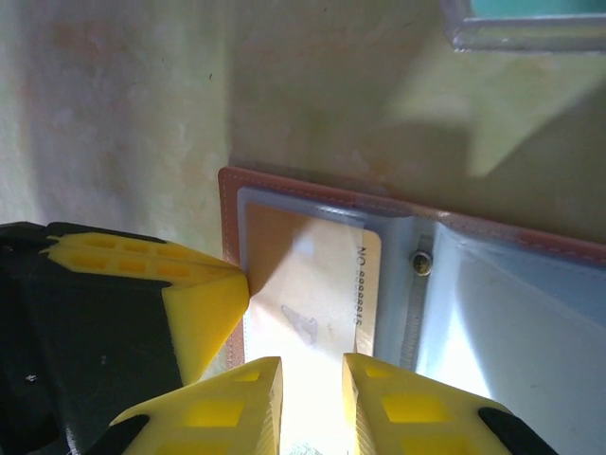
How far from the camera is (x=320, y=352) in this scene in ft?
0.412

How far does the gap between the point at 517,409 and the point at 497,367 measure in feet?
0.037

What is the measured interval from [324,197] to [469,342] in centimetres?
5.8

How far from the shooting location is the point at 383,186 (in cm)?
10.4

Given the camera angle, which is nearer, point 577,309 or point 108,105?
point 577,309

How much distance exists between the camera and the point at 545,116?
0.077 metres

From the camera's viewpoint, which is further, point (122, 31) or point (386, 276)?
point (122, 31)

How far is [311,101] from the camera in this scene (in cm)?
11.0

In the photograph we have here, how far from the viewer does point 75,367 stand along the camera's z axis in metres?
0.097

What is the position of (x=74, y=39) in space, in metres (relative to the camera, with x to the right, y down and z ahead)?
(-0.114, -0.093, 0.180)

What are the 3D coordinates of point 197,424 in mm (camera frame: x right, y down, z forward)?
(-21, 39, 72)

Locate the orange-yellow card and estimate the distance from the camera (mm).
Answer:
(312,270), 117 mm

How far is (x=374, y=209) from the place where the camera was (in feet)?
0.346

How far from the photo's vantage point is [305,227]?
0.114 metres

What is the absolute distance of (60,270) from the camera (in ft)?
0.321

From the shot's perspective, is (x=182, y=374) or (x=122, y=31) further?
(x=122, y=31)

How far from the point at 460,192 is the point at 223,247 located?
0.096 metres

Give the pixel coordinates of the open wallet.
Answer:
(230, 227)

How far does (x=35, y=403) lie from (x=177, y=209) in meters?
0.089
